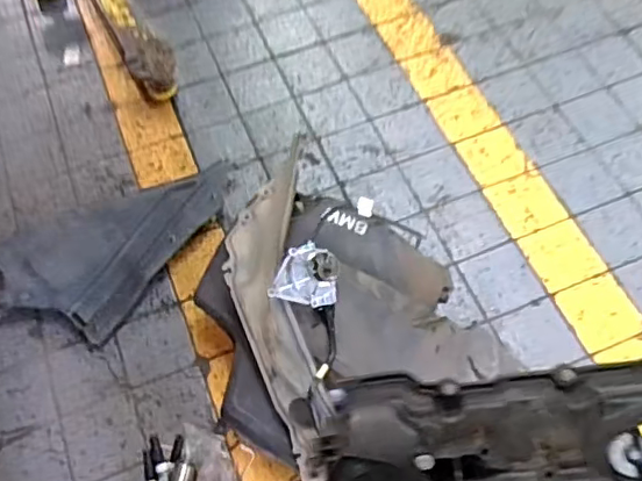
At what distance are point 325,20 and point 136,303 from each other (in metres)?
0.91

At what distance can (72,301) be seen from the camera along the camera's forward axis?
4.607 feet

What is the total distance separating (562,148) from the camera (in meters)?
1.56

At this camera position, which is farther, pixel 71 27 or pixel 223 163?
pixel 71 27

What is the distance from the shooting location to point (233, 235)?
1.28m

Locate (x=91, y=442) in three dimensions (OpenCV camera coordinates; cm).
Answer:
(-46.1, 40.5, 131.3)

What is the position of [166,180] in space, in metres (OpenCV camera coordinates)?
(-0.370, -0.144, 1.573)

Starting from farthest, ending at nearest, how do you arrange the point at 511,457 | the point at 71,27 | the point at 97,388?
1. the point at 71,27
2. the point at 97,388
3. the point at 511,457

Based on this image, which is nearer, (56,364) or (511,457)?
(511,457)

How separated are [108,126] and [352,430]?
4.340 feet

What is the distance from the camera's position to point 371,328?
1.23m

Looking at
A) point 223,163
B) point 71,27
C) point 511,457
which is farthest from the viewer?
point 71,27

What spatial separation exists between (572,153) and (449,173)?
0.29 meters

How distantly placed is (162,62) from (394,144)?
1.938ft

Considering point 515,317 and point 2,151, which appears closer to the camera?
point 515,317

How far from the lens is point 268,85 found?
5.525 feet

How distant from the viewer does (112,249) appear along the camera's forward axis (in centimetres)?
144.6

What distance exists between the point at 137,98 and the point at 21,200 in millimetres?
386

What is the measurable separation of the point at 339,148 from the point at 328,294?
490mm

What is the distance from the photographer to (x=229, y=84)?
169.3cm

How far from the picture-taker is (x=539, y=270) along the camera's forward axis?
1439mm

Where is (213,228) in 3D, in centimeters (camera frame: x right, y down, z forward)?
(-24.9, -2.8, 151.3)

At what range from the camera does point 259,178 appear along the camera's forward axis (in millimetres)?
1546
